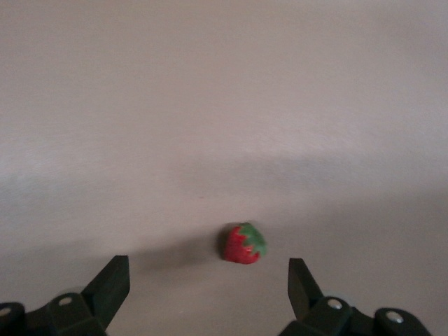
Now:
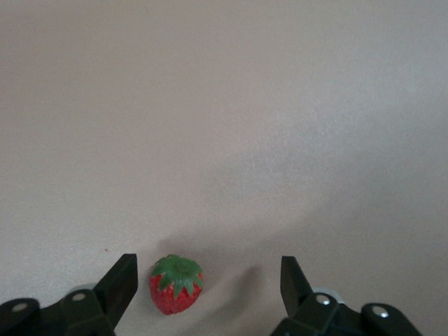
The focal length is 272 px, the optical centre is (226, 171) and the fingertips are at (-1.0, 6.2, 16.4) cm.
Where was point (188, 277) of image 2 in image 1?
[261, 245]
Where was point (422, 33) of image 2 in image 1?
out of view
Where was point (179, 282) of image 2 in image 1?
[256, 246]
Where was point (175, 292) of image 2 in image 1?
[252, 251]
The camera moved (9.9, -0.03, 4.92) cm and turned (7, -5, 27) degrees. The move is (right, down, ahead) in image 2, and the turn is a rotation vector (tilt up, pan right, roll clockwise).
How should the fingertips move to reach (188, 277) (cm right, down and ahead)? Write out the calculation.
Same point in image 1: (261, 245)
Lens distortion: small
Without the rotation = (261, 245) rotated by (-7, 5, -27) degrees = (326, 251)
Disparity in x = 326 - 188 = 138 px
Pixels from centre = 326 - 226 = 100 px
Depth = (focal length * move right - pixels from centre * move ahead) / disparity = (272 * 9.9 - 100 * 4.92) / 138 = (2692.8 - 492) / 138 = 2200.8 / 138 = 15.9 cm
Right of the camera = (x - centre x) * depth / focal length = (188 - 226) * 15.9 / 272 = -2.2 cm
Down from the camera = (y - centre y) * depth / focal length = (277 - 171) * 15.9 / 272 = 6.2 cm
Offset = (right, down, depth) - fingertips = (-2.2, 6.2, 15.9) - (-1.0, 6.2, 16.4) = (-1.2, 0.0, -0.5) cm
Between the fingers? yes
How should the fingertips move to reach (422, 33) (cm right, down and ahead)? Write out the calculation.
Same point in image 1: out of view, so can't triangulate
Depth ≈ 22.7 cm
Right of the camera ≈ 16.5 cm
Down from the camera ≈ -11.6 cm
Offset = (right, down, depth) - fingertips = (16.5, -11.6, 22.7) - (-1.0, 6.2, 16.4) = (17.5, -17.8, 6.3) cm
Between the fingers? no
